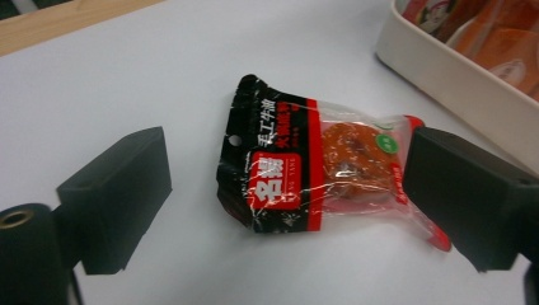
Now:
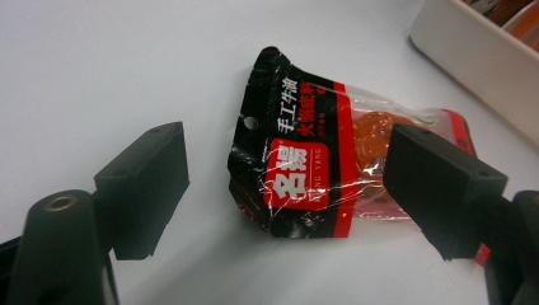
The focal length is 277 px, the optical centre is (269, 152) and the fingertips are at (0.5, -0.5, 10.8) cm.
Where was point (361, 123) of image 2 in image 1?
[329, 134]
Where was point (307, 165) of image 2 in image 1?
[283, 173]
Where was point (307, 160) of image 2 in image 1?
[283, 168]
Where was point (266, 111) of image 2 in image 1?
[248, 129]
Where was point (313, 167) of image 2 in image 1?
[288, 173]
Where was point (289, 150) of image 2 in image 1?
[268, 161]
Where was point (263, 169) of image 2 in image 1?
[246, 178]
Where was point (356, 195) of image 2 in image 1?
[323, 194]
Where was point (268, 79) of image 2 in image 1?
[249, 102]
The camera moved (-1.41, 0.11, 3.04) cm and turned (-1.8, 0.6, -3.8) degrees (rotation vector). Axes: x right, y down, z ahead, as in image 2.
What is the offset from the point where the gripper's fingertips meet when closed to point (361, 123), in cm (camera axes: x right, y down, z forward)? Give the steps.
Match in image 1: (329, 134)
Lens distortion: small
With the camera's turn undone = (329, 134) rotated by (1.8, -0.6, 3.8) degrees = (327, 129)
Disparity in x = 327 - 361 = -34 px
Pixels from centre = 327 - 269 = 58 px
Depth = (focal length * move right - pixels from centre * move ahead) / disparity = (277 * (-1.41) - 58 * 3.04) / (-34) = (-390.57 - 176.32) / (-34) = -566.89 / (-34) = 16.7 cm
Right of the camera = (x - centre x) * depth / focal length = (361 - 269) * 16.7 / 277 = 5.5 cm
Down from the camera = (y - centre y) * depth / focal length = (123 - 152) * 16.7 / 277 = -1.7 cm
Offset = (right, down, depth) - fingertips = (5.5, -1.7, 16.7) - (0.5, -0.5, 10.8) = (5.0, -1.2, 5.9) cm
Between the fingers? no
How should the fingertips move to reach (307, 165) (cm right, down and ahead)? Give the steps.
Match in image 1: (283, 173)
Lens distortion: small
With the camera's turn undone = (283, 173) rotated by (1.8, -0.6, 3.8) degrees = (279, 165)
Disparity in x = 279 - 307 = -28 px
Pixels from centre = 279 - 269 = 10 px
Depth = (focal length * move right - pixels from centre * move ahead) / disparity = (277 * (-1.41) - 10 * 3.04) / (-28) = (-390.57 - 30.4) / (-28) = -420.97 / (-28) = 15.0 cm
Right of the camera = (x - centre x) * depth / focal length = (307 - 269) * 15.0 / 277 = 2.1 cm
Down from the camera = (y - centre y) * depth / focal length = (165 - 152) * 15.0 / 277 = 0.7 cm
Offset = (right, down, depth) - fingertips = (2.1, 0.7, 15.0) - (0.5, -0.5, 10.8) = (1.6, 1.2, 4.2) cm
Between the fingers? no
